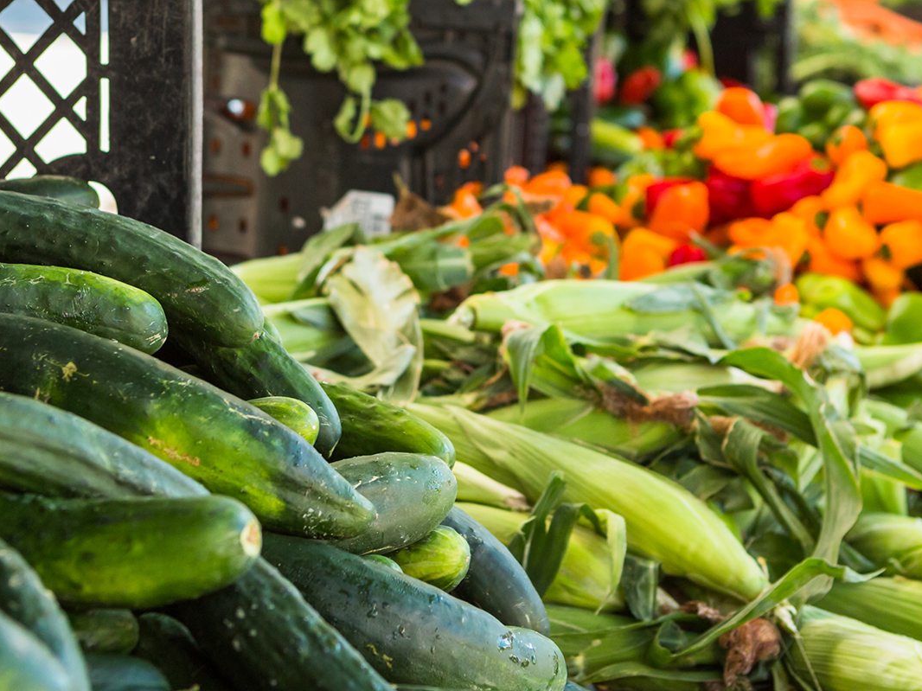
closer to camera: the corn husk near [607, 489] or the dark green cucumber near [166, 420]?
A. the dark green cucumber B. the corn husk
A

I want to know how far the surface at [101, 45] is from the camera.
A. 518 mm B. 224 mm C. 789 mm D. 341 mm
C

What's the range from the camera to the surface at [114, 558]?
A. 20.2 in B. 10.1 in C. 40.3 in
A

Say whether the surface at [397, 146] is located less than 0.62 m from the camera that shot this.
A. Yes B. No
B

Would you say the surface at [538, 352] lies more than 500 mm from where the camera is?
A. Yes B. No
A

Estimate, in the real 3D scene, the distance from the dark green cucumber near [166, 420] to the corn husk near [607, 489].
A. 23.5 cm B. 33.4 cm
B

